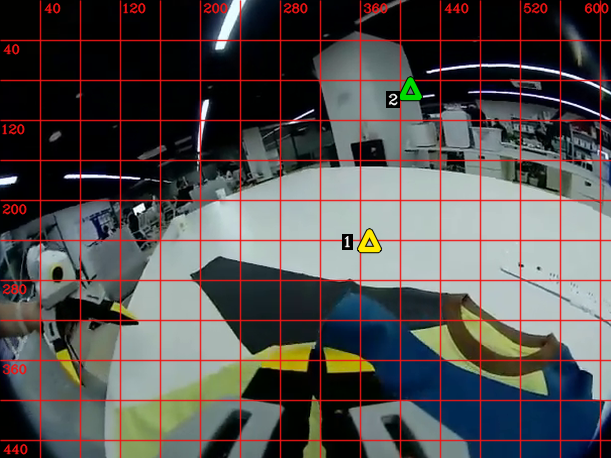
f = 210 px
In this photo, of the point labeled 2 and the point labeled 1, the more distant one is the point labeled 2.
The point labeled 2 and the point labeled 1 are 3.12 m apart.
